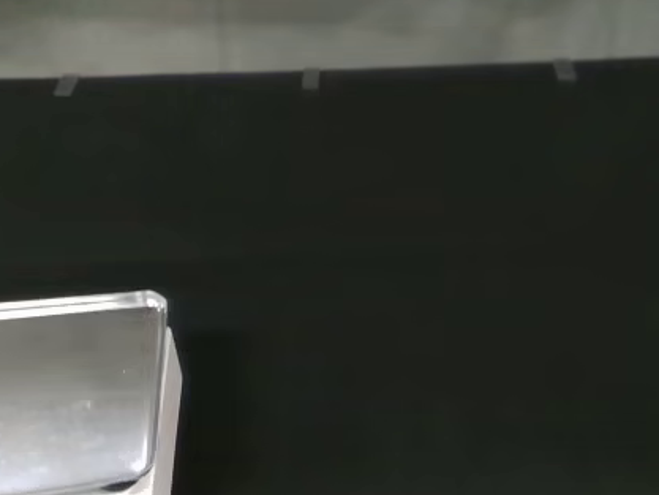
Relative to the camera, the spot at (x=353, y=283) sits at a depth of 0.756 m.
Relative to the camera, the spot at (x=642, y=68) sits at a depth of 1.008 m.
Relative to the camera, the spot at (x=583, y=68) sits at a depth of 1.014 m.
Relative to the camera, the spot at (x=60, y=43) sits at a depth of 1.091 m.
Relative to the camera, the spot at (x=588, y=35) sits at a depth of 1.080 m.
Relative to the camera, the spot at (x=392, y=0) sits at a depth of 1.059 m.
